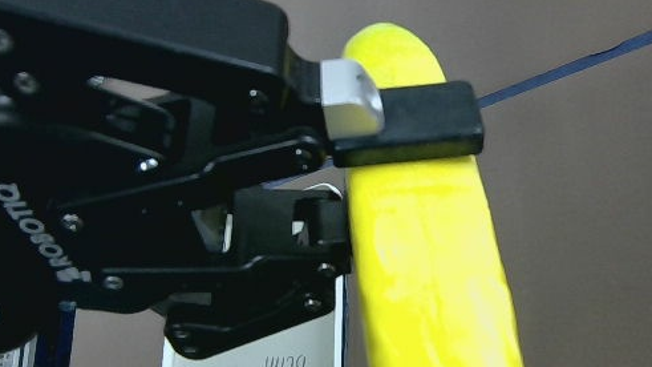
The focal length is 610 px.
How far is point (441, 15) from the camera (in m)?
0.595
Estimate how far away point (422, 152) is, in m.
0.159
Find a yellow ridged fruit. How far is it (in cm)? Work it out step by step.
Position in the image: (437, 303)
Opposite edges: (370, 361), (515, 335)
Span in the image = sqrt((515 - 370)^2 + (361 - 335)^2) = 147 px
True span: about 3.4 cm
Depth = focal length * true span / span in the image = 610 * 3.4 / 147 = 14.1 cm
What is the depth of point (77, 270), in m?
0.174
